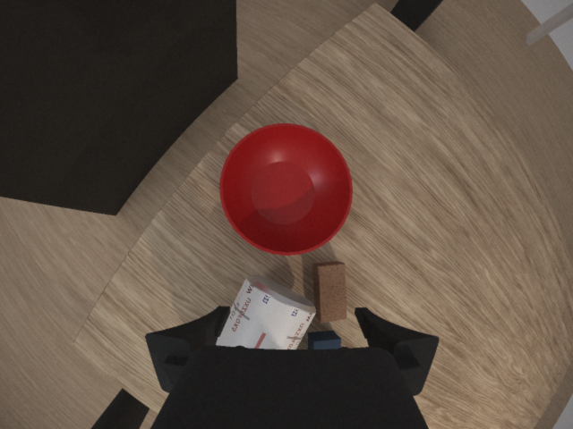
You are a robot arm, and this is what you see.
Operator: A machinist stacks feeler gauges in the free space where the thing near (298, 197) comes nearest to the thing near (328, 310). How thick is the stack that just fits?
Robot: approximately 2 cm
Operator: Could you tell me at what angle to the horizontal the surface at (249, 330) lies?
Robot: approximately 28°
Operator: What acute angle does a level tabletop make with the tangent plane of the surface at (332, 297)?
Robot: approximately 0°
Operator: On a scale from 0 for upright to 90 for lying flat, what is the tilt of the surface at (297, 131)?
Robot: approximately 25°
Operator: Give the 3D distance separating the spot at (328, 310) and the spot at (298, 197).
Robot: approximately 12 cm
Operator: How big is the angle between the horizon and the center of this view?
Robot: approximately 81°
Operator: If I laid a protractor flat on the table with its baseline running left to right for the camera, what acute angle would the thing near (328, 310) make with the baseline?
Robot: approximately 86°
